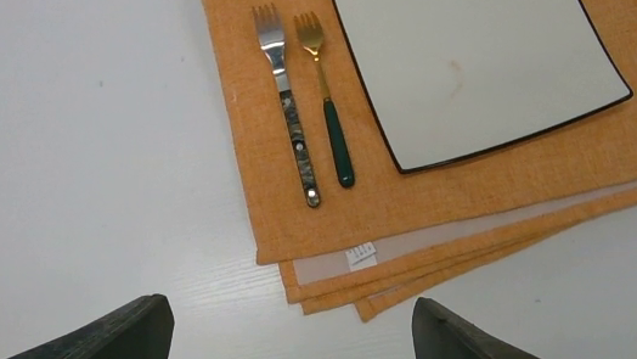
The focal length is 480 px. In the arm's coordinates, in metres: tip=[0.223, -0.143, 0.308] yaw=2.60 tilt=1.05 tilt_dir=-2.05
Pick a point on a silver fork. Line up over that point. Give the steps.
Silver fork: pixel (265, 15)
Where the gripper would land: (334, 319)
Error right in the image ≈ -0.067 m
Error up in the image ≈ 0.291 m
Image right, in the arm's axes = (cos(yaw), sin(yaw)) = (cos(2.60), sin(2.60)) = (-0.857, 0.516)
Image up, in the arm's axes = (-sin(yaw), cos(yaw)) = (-0.516, -0.857)
Move = error right × image right + error up × image up = -0.067 × (-0.857, 0.516) + 0.291 × (-0.516, -0.857) = (-0.093, -0.284) m
New position = tip + move = (0.223, -0.143) + (-0.093, -0.284) = (0.130, -0.427) m
Distance to move = √((-0.093)² + (-0.284)²) = 0.299 m
Lined up before the move (within 0.02 m)? 0.299 ≥ 0.02, so no
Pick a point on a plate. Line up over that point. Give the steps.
Plate: pixel (478, 51)
Where the gripper would land: (334, 319)
Error right in the image ≈ 0.136 m
Error up in the image ≈ 0.250 m
Image right, in the arm's axes = (cos(yaw), sin(yaw)) = (cos(2.60), sin(2.60)) = (-0.857, 0.516)
Image up, in the arm's axes = (-sin(yaw), cos(yaw)) = (-0.516, -0.857)
Move = error right × image right + error up × image up = 0.136 × (-0.857, 0.516) + 0.250 × (-0.516, -0.857) = (-0.246, -0.144) m
New position = tip + move = (0.223, -0.143) + (-0.246, -0.144) = (-0.023, -0.287) m
Distance to move = √((-0.246)² + (-0.144)²) = 0.285 m
Lined up before the move (within 0.02 m)? 0.285 ≥ 0.02, so no
